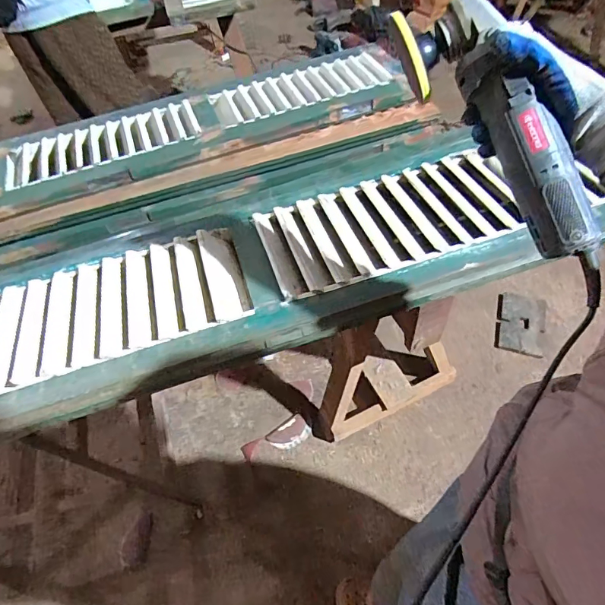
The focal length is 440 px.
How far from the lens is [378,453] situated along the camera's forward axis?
1357 millimetres

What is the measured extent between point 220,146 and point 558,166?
2.681 feet

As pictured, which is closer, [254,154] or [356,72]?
[254,154]

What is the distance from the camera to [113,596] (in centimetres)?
122.2

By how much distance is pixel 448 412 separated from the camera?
141.8 cm

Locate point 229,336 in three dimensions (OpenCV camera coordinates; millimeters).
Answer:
(-104, 49, 638)

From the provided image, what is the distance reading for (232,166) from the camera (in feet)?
3.61

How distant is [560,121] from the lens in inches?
16.05

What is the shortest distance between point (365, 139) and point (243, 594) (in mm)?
1199

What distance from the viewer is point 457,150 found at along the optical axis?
88.7 centimetres

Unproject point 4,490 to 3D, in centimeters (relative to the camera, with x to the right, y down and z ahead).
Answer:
(-90.2, 57.0, 134.6)

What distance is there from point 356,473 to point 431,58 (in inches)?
45.82

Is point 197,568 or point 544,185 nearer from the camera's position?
point 544,185

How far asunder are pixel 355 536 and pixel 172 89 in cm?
250.7

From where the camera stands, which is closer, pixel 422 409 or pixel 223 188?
pixel 223 188

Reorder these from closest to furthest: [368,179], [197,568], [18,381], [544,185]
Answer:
[544,185]
[18,381]
[368,179]
[197,568]

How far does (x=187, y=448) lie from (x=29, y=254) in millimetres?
746

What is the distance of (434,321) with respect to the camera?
0.95 metres

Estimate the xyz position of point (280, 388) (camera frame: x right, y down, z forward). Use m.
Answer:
(-0.074, 0.294, 1.527)

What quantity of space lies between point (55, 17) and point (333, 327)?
1.56 metres

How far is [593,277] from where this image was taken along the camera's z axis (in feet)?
1.41

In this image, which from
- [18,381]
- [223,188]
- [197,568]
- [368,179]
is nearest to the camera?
[18,381]

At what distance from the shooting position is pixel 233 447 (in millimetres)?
1423
